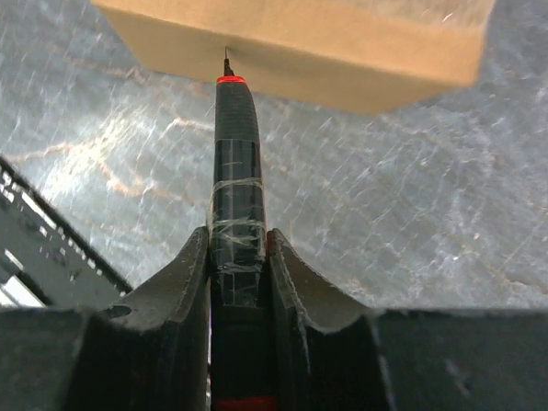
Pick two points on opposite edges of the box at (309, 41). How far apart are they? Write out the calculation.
Real size ≈ 18.1 cm
Endpoints: (124, 41), (484, 41)
Apparent size = 484 − 124 = 360 px
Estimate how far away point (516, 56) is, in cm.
30.5
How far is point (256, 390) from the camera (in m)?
0.101
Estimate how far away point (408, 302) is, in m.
0.309
